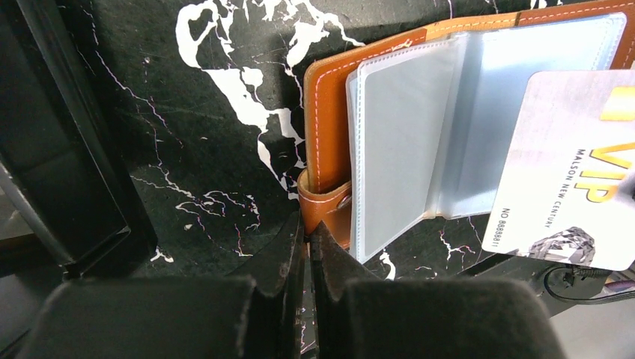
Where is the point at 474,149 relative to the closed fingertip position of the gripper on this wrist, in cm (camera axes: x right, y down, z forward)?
(8.0, -3.4, 0.4)

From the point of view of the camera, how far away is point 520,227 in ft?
0.441

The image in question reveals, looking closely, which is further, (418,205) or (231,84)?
(418,205)

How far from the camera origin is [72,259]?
3.56 inches

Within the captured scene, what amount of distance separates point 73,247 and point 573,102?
0.159m

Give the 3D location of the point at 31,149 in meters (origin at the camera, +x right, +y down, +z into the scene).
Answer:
(-0.068, -0.008, 0.077)

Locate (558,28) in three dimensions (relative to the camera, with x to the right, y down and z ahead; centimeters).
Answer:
(9.9, -6.2, 12.8)

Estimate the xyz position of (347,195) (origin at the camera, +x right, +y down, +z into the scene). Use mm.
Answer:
(14, 5, 128)

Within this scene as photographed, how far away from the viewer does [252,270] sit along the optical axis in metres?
0.083

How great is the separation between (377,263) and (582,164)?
11.8 centimetres

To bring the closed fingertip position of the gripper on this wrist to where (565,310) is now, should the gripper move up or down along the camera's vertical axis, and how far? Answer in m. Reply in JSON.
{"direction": "down", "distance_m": 0.111}

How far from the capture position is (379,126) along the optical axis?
0.391ft

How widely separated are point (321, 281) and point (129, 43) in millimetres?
98

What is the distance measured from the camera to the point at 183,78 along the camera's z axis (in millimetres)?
116

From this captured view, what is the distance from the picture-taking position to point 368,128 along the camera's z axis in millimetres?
116

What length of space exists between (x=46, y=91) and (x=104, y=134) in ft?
0.056

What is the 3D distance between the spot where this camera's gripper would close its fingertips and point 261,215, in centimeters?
2.3

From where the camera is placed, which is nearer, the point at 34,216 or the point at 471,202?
the point at 34,216

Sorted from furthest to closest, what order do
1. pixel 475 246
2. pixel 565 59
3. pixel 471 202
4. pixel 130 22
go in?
pixel 475 246, pixel 471 202, pixel 565 59, pixel 130 22

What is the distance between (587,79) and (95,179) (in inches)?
5.96

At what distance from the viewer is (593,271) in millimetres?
281

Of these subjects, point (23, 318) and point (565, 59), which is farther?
point (565, 59)

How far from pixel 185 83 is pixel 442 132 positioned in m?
0.113

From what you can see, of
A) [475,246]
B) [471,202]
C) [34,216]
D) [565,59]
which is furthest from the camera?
[475,246]

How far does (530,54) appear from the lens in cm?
13.1

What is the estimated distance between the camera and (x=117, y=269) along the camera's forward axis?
0.100m

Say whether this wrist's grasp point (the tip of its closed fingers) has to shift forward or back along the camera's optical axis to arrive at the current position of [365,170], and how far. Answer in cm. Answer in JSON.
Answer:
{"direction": "back", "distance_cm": 2.5}
